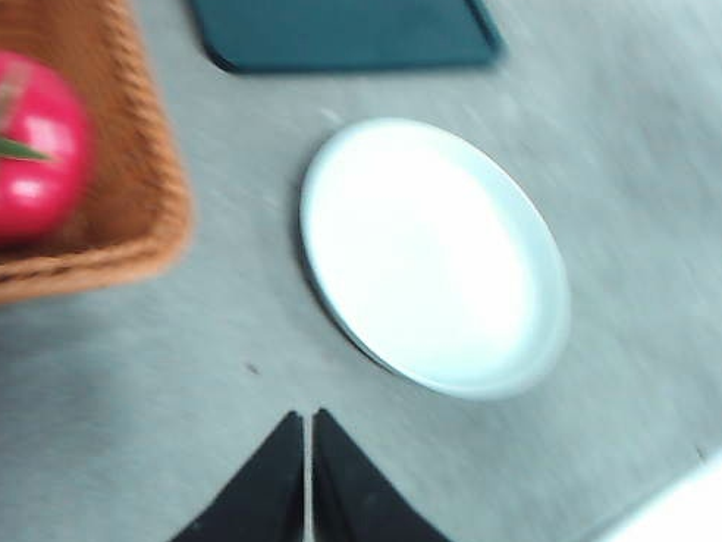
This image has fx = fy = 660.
so is the wicker basket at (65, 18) left of the tool tip or what
Answer yes or no.
Answer:
yes
How far must the end effector move forward until its tips are level with the wicker basket? No need to be exact.
Answer:
10 inches in the pointing direction.
